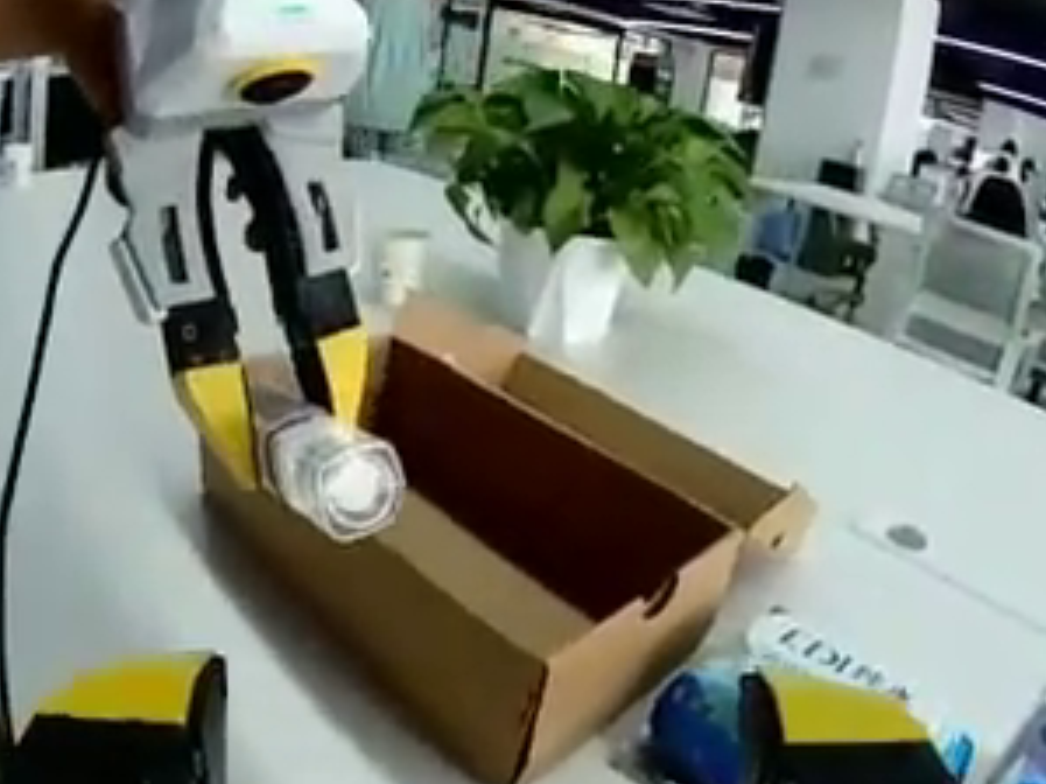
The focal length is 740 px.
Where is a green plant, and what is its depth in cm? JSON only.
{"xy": [564, 155], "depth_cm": 73.1}
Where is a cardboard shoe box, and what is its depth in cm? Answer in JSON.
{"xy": [547, 575], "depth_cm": 43.3}
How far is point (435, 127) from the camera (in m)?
0.782
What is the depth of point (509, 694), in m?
0.264
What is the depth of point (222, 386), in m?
0.232
